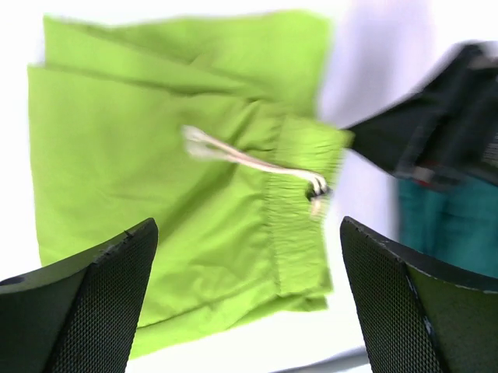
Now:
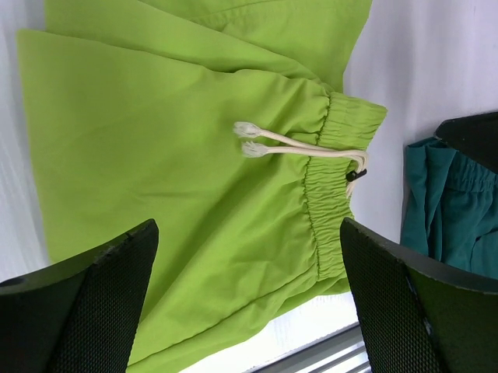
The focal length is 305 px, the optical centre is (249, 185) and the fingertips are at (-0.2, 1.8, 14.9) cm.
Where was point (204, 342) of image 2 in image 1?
[155, 333]
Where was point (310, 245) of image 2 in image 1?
[266, 254]
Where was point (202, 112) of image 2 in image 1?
[166, 129]
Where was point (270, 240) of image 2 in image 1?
[229, 247]
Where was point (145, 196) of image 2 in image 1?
[112, 197]
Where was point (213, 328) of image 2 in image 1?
[165, 322]
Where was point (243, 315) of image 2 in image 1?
[195, 316]
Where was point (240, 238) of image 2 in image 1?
[200, 242]
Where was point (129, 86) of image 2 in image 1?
[106, 107]
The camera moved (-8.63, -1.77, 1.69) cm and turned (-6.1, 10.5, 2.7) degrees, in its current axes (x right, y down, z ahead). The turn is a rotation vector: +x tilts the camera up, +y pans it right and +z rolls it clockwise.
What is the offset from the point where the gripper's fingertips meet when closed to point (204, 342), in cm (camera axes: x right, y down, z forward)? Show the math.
In image 1: (155, 333)
Lens distortion: small
Without the rotation = (155, 333) rotated by (6.1, -10.5, -2.7) degrees = (102, 309)
Disparity in x = 102 - 204 = -102 px
Pixels from centre = 102 - 249 = -147 px
Depth = (focal length × move right - pixels from centre × move ahead) / disparity = (305 × (-8.63) - (-147) × 1.69) / (-102) = (-2632.15 - (-248.43)) / (-102) = -2383.72 / (-102) = 23.4 cm
Right of the camera = (x - centre x) × depth / focal length = (204 - 249) × 23.4 / 305 = -3.5 cm
Down from the camera = (y - centre y) × depth / focal length = (342 - 185) × 23.4 / 305 = 12.0 cm
From the fingertips = (right, down, depth) - fingertips = (-3.5, 12.0, 23.4) - (-0.2, 1.8, 14.9) = (-3.3, 10.2, 8.5) cm
If I closed now, would that point be between the fingertips? no
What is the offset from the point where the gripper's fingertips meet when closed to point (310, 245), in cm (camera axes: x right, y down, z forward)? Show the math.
In image 1: (266, 254)
Lens distortion: small
Without the rotation = (266, 254) rotated by (6.1, -10.5, -2.7) degrees = (212, 221)
Disparity in x = 212 - 310 = -98 px
Pixels from centre = 212 - 249 = -37 px
Depth = (focal length × move right - pixels from centre × move ahead) / disparity = (305 × (-8.63) - (-37) × 1.69) / (-98) = (-2632.15 - (-62.53)) / (-98) = -2569.62 / (-98) = 26.2 cm
Right of the camera = (x - centre x) × depth / focal length = (310 - 249) × 26.2 / 305 = 5.2 cm
Down from the camera = (y - centre y) × depth / focal length = (245 - 185) × 26.2 / 305 = 5.2 cm
From the fingertips = (right, down, depth) - fingertips = (5.2, 5.2, 26.2) - (-0.2, 1.8, 14.9) = (5.4, 3.4, 11.3) cm
If I closed now, would that point be between the fingertips? no
